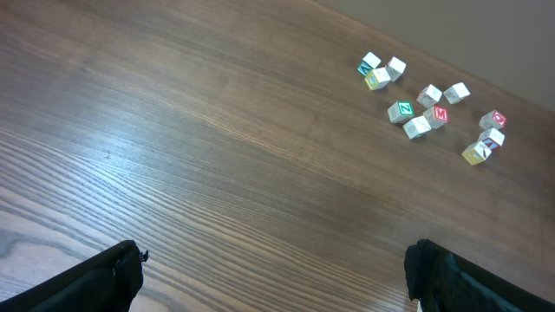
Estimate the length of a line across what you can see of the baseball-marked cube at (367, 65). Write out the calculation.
True span ≈ 4.2 cm
Edge pixels: (362, 73), (376, 55)
Span in pixels = √((376 - 362)² + (73 - 55)²) = 23 px
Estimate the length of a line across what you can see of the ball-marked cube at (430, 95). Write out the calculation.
True span ≈ 4.0 cm
Edge pixels: (422, 104), (437, 89)
Span in pixels = √((437 - 422)² + (104 - 89)²) = 21 px
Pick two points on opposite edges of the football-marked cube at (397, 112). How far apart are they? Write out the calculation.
True span ≈ 4.4 cm
Edge pixels: (388, 112), (413, 112)
Span in pixels = 413 - 388 = 25 px
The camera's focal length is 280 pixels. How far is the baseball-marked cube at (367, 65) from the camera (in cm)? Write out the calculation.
Distance = focal length × true span / span in pixels = 280 × 4.2 / 23 = 51.1 cm
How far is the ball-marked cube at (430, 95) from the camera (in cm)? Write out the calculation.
Distance = focal length × true span / span in pixels = 280 × 4.0 / 21 = 53.3 cm
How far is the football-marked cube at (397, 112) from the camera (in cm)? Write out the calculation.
Distance = focal length × true span / span in pixels = 280 × 4.4 / 25 = 49.3 cm
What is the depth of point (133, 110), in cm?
42.5
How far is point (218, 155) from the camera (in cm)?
42.9
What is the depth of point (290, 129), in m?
0.477
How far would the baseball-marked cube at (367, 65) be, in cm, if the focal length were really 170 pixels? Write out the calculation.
Distance = focal length × true span / span in pixels = 170 × 4.2 / 23 = 31.0 cm
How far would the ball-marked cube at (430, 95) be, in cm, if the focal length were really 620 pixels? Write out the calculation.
Distance = focal length × true span / span in pixels = 620 × 4.0 / 21 = 118.1 cm
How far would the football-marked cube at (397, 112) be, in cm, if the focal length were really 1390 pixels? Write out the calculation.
Distance = focal length × true span / span in pixels = 1390 × 4.4 / 25 = 244.6 cm
